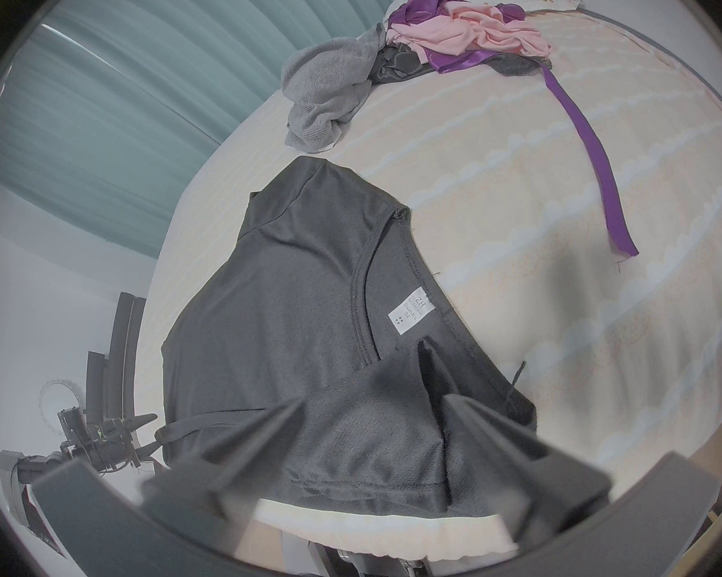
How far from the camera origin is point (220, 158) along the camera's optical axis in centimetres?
74.2

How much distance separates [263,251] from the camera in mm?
265

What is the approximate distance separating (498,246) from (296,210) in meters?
0.206

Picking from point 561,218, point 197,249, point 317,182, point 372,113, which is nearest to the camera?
point 561,218

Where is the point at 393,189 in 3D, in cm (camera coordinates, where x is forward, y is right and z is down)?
(19.6, 3.1, -9.6)

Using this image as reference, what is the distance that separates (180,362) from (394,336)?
0.439 metres

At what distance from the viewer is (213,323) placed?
29.1 centimetres

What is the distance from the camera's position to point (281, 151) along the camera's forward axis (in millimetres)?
372

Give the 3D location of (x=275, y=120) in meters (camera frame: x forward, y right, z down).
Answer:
(0.508, -0.254, -0.490)

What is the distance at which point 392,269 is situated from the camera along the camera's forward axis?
6.61 inches

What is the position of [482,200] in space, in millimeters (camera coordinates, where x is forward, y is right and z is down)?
(148, 96, -70)

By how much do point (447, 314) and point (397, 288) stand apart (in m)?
0.043

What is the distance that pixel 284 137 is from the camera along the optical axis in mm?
400

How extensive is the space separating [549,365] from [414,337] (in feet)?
0.290

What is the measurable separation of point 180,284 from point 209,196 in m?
0.305

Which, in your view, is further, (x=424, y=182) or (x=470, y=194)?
(x=424, y=182)

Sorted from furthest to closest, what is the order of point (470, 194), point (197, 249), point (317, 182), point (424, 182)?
point (197, 249) > point (317, 182) > point (424, 182) > point (470, 194)

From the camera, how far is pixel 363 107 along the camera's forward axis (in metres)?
0.285

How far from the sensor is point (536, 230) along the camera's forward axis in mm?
121

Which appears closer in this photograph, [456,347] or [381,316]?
[456,347]

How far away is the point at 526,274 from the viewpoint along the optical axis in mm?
119

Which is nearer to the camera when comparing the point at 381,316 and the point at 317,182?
the point at 381,316

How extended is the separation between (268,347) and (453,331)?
180 millimetres
